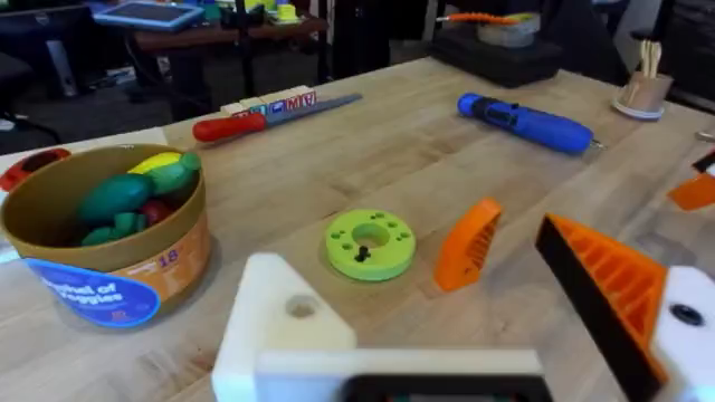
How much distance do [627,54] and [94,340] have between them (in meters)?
2.50

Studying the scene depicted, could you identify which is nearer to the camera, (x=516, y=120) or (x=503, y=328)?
(x=503, y=328)

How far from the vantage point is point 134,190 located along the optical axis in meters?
0.31

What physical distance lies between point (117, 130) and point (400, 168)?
7.894ft

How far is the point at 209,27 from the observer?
4.674 ft

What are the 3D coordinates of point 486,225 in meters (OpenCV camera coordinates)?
(0.110, 0.017, 0.337)

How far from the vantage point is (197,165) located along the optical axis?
33.3 centimetres

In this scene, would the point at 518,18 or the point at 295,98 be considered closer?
the point at 295,98

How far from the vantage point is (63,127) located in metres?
2.40

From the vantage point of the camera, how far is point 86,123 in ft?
8.05

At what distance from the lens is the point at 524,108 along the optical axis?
61.4cm

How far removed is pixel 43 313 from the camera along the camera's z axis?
0.33 m

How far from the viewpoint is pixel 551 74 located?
2.809 ft

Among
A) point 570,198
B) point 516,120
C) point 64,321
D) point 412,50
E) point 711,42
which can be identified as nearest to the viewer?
point 64,321

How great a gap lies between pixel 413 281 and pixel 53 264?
28.0cm

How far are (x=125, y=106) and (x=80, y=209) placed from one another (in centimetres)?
273.2

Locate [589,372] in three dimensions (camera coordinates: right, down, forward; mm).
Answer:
(183, 130, 316)

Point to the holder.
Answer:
(279, 324)
